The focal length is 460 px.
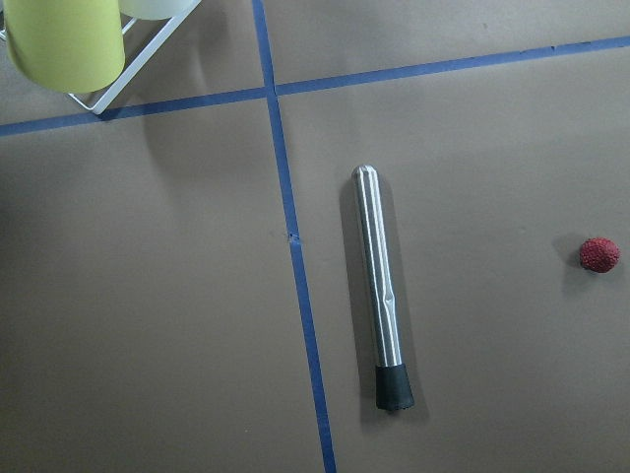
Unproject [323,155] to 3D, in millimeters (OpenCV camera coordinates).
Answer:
(7, -75, 410)

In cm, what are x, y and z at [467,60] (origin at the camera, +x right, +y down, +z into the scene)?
(13.9, -16.4, 42.1)

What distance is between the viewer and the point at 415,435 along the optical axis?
0.401 meters

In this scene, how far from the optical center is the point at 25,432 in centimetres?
38.7

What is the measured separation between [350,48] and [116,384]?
0.361m

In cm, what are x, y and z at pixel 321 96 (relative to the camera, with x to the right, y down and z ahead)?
(0.5, -12.9, 41.3)

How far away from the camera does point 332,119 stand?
1.353 feet

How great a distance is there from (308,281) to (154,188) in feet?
0.519

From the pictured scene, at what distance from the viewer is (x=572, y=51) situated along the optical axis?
0.425m

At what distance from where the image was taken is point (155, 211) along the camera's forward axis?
1.317 feet

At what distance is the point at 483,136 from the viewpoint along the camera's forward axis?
41.7 cm

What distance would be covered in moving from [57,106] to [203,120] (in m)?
0.128

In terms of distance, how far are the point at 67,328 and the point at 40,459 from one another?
0.369ft

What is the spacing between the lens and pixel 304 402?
1.308 feet

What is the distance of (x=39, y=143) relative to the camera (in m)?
0.400

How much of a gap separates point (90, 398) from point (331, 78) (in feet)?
1.149

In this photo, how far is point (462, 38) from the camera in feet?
1.382

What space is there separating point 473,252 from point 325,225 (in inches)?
5.35
